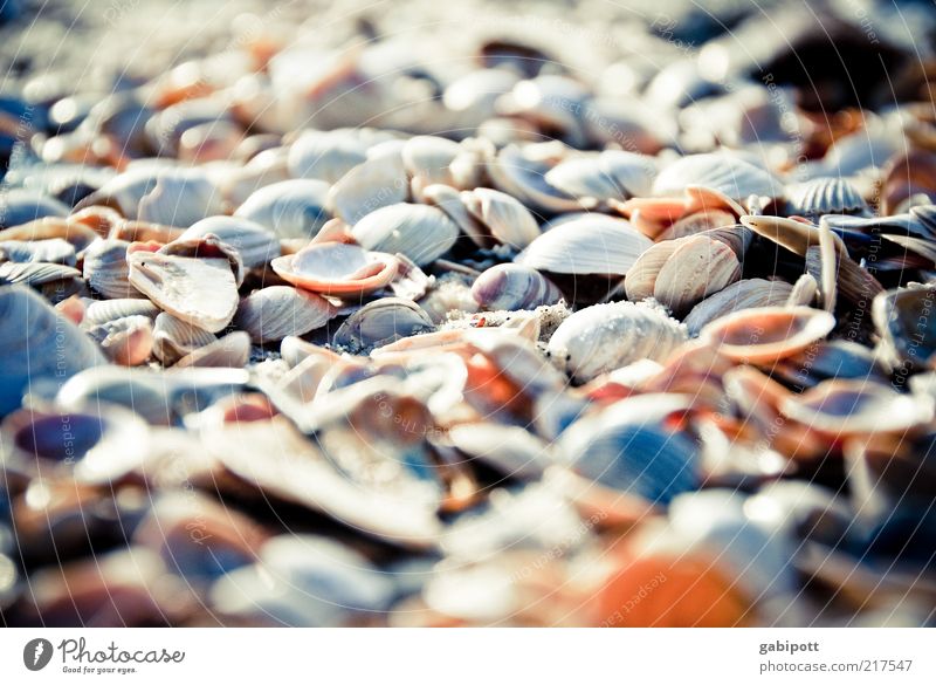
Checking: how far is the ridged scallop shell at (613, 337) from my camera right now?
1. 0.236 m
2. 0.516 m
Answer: 1.
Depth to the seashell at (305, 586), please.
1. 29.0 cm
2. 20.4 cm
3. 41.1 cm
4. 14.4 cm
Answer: 2.
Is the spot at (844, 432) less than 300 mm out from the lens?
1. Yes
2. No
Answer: 1.
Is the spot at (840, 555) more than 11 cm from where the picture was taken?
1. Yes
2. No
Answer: 1.
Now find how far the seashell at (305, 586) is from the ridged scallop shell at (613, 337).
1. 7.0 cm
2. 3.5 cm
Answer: 1.
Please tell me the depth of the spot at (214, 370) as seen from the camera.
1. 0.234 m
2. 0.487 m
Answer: 1.
